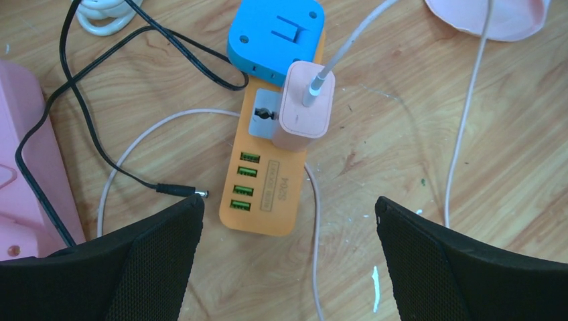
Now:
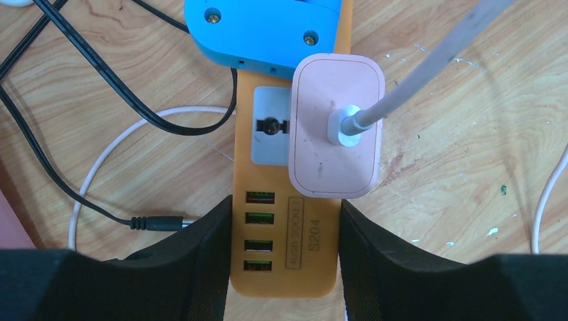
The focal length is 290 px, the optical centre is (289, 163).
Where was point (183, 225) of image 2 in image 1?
[195, 192]
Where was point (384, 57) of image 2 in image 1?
[341, 90]
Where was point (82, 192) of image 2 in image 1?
[118, 164]
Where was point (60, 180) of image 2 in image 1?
[103, 154]
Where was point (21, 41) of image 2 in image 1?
[94, 57]
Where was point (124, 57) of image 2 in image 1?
[167, 74]
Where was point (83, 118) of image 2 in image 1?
[129, 111]
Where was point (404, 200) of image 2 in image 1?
[357, 185]
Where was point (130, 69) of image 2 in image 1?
[169, 82]
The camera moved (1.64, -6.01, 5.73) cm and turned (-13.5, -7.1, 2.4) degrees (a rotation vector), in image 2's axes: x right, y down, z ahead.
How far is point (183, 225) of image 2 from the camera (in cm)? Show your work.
Same point in image 1: (195, 192)
Lens distortion: small
With the camera's turn undone = (195, 192) rotated by (13.5, 7.1, -2.4) degrees = (233, 127)
Parallax in y = 127 - 225 = -98 px
Pixels from centre = 127 - 163 = -36 px
Depth = (focal length * move down - pixels from centre * move ahead) / parallax = (290 * (-6.01) - (-36) * 5.73) / (-98) = (-1742.9 - (-206.28)) / (-98) = -1536.62 / (-98) = 15.7 cm
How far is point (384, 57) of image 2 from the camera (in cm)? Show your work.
Same point in image 1: (341, 90)
Lens distortion: small
With the camera's turn undone = (341, 90) rotated by (13.5, 7.1, -2.4) degrees = (381, 4)
Parallax in y = 4 - 57 = -53 px
Pixels from centre = 4 - 163 = -159 px
Depth = (focal length * move down - pixels from centre * move ahead) / parallax = (290 * (-6.01) - (-159) * 5.73) / (-53) = (-1742.9 - (-911.07)) / (-53) = -831.83 / (-53) = 15.7 cm
